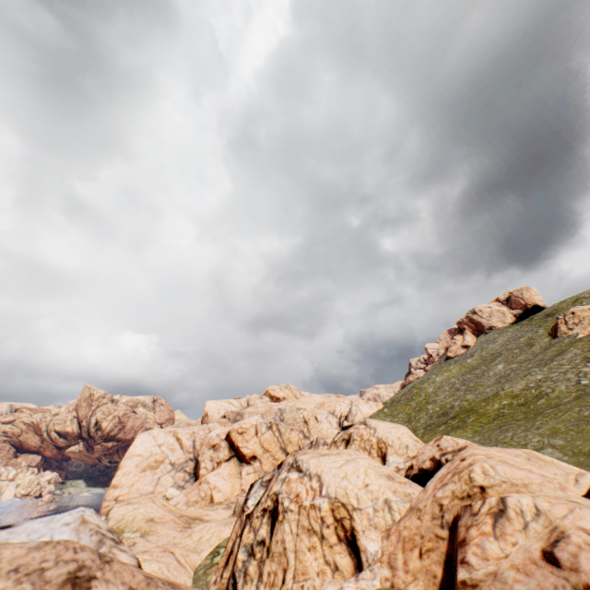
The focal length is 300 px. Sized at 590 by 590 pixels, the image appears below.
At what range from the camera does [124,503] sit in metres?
31.5

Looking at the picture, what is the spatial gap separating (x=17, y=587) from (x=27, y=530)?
15.5 ft

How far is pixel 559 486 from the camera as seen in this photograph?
11828 mm

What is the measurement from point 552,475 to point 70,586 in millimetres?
18099

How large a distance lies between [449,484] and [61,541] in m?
13.1

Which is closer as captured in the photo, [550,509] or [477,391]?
[550,509]

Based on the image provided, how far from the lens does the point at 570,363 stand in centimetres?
4600

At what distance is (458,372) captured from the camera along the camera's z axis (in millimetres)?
77812

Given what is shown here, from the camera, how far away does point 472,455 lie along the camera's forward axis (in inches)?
560

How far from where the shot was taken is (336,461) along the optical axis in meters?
18.1

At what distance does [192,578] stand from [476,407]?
4432 cm

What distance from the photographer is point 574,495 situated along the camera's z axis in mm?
10844

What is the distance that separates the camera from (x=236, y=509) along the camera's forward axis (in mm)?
33969

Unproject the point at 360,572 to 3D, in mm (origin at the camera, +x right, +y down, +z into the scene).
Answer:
(2788, 11716, 12477)

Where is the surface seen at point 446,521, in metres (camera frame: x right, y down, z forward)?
(5.67, 8.46, 11.02)

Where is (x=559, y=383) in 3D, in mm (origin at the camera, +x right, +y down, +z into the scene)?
(36596, 12199, 40875)

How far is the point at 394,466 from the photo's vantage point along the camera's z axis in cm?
2544

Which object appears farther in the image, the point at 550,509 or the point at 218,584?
the point at 218,584

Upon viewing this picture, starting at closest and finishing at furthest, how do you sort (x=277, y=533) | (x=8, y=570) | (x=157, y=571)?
(x=8, y=570) < (x=277, y=533) < (x=157, y=571)

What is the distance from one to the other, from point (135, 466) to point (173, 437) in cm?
977

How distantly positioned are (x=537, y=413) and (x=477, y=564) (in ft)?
98.1

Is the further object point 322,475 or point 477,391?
point 477,391

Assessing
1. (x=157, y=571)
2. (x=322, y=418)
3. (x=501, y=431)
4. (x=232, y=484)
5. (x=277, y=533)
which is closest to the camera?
(x=277, y=533)
